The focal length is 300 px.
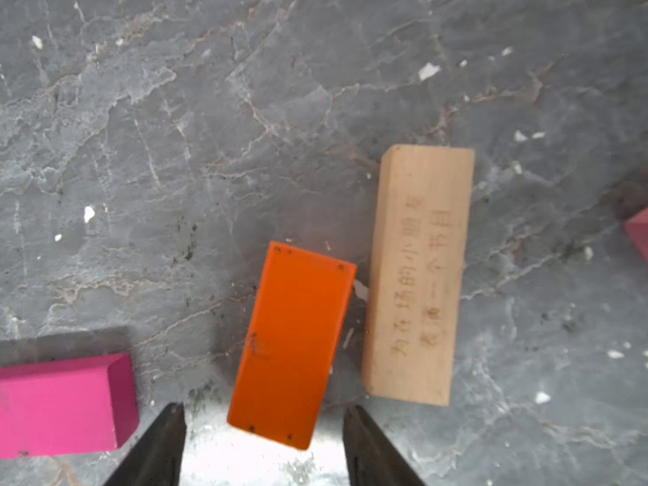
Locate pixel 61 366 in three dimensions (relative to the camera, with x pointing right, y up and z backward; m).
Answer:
(-0.099, -0.044, -0.096)

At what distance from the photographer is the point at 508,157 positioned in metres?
0.118

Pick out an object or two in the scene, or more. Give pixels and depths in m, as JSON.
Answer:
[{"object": "magenta block", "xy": [49, 406], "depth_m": 0.089}, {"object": "orange block", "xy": [291, 346], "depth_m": 0.091}, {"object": "tan block", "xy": [417, 276], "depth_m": 0.101}]

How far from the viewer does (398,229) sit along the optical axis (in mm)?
100

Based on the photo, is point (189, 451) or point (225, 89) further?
point (225, 89)

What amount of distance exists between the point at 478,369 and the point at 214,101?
0.435 feet

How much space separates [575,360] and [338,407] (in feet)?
0.271

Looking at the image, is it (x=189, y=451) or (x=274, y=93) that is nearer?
(x=189, y=451)

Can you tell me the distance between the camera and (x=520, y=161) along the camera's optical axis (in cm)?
11.8

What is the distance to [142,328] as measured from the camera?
106mm

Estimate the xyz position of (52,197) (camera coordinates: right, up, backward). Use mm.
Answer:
(-109, 17, -102)

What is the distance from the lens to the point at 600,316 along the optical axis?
12.1 centimetres

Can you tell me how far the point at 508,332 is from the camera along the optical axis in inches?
4.65

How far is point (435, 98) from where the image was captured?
0.116 meters

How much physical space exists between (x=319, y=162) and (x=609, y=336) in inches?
4.47

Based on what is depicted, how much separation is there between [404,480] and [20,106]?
175 millimetres

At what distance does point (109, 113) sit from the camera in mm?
104
